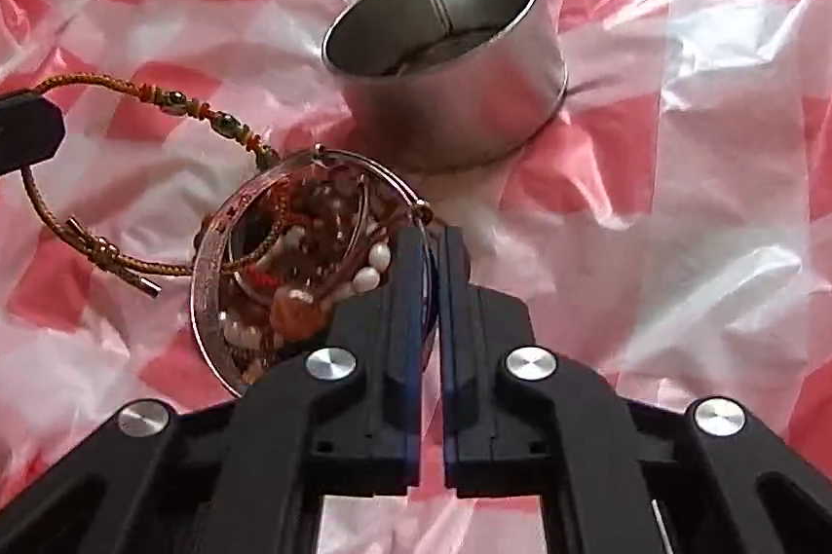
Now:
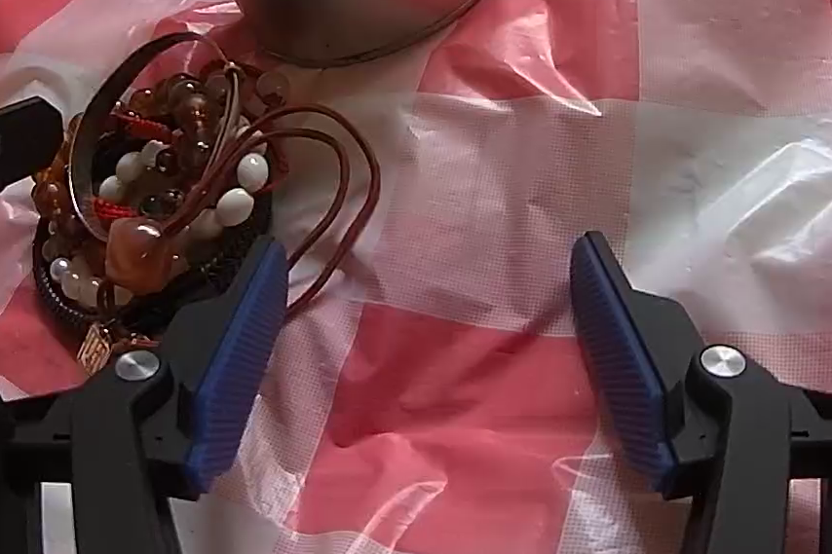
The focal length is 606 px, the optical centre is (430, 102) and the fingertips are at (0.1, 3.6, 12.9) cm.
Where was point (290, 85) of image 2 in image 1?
[402, 189]
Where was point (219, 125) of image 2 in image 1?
[353, 221]
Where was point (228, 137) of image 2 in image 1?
[361, 232]
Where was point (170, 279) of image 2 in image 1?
[317, 331]
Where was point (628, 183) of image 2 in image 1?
[642, 273]
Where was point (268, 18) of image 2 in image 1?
[383, 135]
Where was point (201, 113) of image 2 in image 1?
[340, 213]
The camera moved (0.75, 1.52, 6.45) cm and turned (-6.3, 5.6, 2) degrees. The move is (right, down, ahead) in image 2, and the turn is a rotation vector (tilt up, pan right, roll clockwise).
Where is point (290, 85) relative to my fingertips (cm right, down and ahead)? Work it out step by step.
Same point in image 1: (402, 189)
Lens distortion: small
Without the rotation = (402, 189) rotated by (6.3, -5.6, -2) degrees = (345, 124)
Disparity in x = 345 - 290 = 55 px
Pixels from centre = 345 - 430 = -85 px
Depth = (focal length · move right - pixels from centre · move ahead) / disparity = (606 · 0.75 - (-85) · 6.45) / 55 = (454.5 - (-548.25)) / 55 = 1002.75 / 55 = 18.2 cm
Right of the camera = (x - centre x) · depth / focal length = (290 - 430) · 18.2 / 606 = -4.2 cm
Down from the camera = (y - centre y) · depth / focal length = (85 - 102) · 18.2 / 606 = -0.5 cm
Offset = (right, down, depth) - fingertips = (-4.2, -0.5, 18.2) - (0.1, 3.6, 12.9) = (-4.3, -4.1, 5.3) cm
Would the fingertips close on that exact spot? no
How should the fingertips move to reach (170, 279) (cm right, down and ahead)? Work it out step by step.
Same point in image 1: (317, 331)
Lens distortion: too large to triangulate
Estimated depth ≈ 13.4 cm
Right of the camera ≈ -6.4 cm
Down from the camera ≈ 4.4 cm
Offset = (right, down, depth) - fingertips = (-6.4, 4.4, 13.4) - (0.1, 3.6, 12.9) = (-6.5, 0.8, 0.5) cm
Would the fingertips close on that exact spot? no
